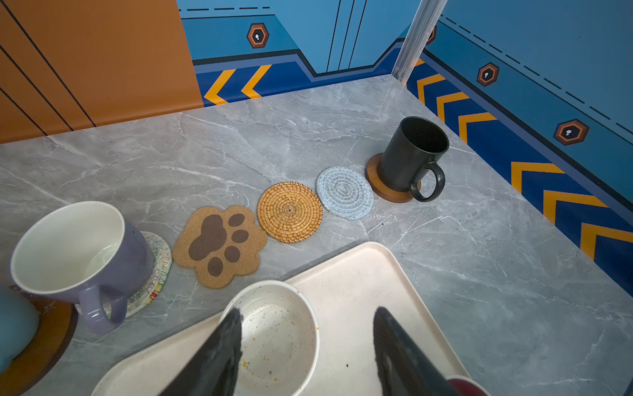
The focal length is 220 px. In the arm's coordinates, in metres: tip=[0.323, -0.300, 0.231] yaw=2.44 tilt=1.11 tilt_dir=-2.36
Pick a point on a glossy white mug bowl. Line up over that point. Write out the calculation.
Glossy white mug bowl: pixel (280, 334)
Spot straight below the gripper: (278, 353)
Gap right in the picture ≈ 0.001 m
Gap up in the picture ≈ 0.018 m
Picture right, in the arm's axes = (cos(yaw), sin(yaw)) = (cos(2.44), sin(2.44)) = (-0.764, 0.645)
Picture up, in the arm's axes = (-sin(yaw), cos(yaw)) = (-0.645, -0.764)
Move = gap right · picture right + gap up · picture up = 0.001 · (-0.764, 0.645) + 0.018 · (-0.645, -0.764) = (-0.012, -0.013) m
New position = tip + move = (0.323, -0.300) + (-0.012, -0.013) = (0.311, -0.313) m
Distance to move = √((-0.012)² + (-0.013)²) = 0.018 m
Lined up before the move (within 0.02 m)? 0.018 < 0.02, so yes
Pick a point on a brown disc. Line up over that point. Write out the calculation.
Brown disc: pixel (288, 207)
Spot straight below the gripper: (278, 353)
Gap right in the picture ≈ 0.004 m
Gap up in the picture ≈ 0.188 m
Picture right, in the arm's axes = (cos(yaw), sin(yaw)) = (cos(2.44), sin(2.44)) = (-0.764, 0.645)
Picture up, in the arm's axes = (-sin(yaw), cos(yaw)) = (-0.645, -0.764)
Move = gap right · picture right + gap up · picture up = 0.004 · (-0.764, 0.645) + 0.188 · (-0.645, -0.764) = (-0.124, -0.141) m
New position = tip + move = (0.323, -0.300) + (-0.124, -0.141) = (0.199, -0.441) m
Distance to move = √((-0.124)² + (-0.141)²) = 0.188 m
Lined up before the move (within 0.02 m)? 0.188 ≥ 0.02, so no
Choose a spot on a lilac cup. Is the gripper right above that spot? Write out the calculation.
Lilac cup: pixel (82, 257)
Spot straight below the gripper: (278, 353)
Gap right in the picture ≈ -0.244 m
Gap up in the picture ≈ 0.090 m
Picture right, in the arm's axes = (cos(yaw), sin(yaw)) = (cos(2.44), sin(2.44)) = (-0.764, 0.645)
Picture up, in the arm's axes = (-sin(yaw), cos(yaw)) = (-0.645, -0.764)
Move = gap right · picture right + gap up · picture up = -0.244 · (-0.764, 0.645) + 0.090 · (-0.645, -0.764) = (0.128, -0.226) m
New position = tip + move = (0.323, -0.300) + (0.128, -0.226) = (0.451, -0.526) m
Distance to move = √(0.128² + (-0.226)²) = 0.260 m
Lined up (within 0.02 m)? 0.260 ≥ 0.02, so no
